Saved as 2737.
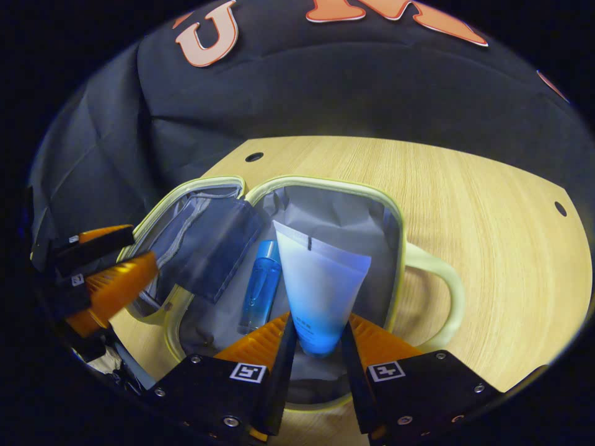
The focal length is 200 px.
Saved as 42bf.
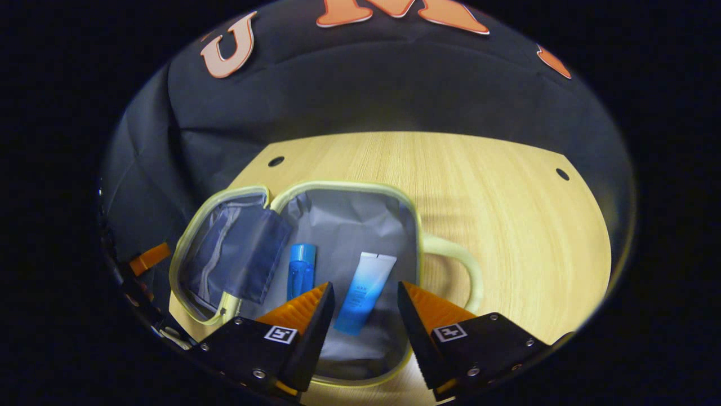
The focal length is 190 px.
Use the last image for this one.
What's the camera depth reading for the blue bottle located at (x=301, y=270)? 21.5 cm from the camera.
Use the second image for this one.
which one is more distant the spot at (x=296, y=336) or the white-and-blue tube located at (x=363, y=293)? The white-and-blue tube located at (x=363, y=293) lies farther out.
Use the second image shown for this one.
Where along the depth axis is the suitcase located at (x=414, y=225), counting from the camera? I'd estimate 19.8 cm.
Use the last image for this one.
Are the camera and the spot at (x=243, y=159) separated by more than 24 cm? yep
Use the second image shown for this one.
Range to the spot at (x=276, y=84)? 31.4 cm or so.
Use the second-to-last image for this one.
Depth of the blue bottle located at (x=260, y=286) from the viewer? It's roughly 21.6 cm from the lens.
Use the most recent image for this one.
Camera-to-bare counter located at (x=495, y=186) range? Its depth is about 28.8 cm.
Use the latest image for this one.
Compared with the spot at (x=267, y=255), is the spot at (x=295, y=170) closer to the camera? nope
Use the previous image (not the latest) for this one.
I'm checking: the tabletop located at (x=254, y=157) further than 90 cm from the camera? nope
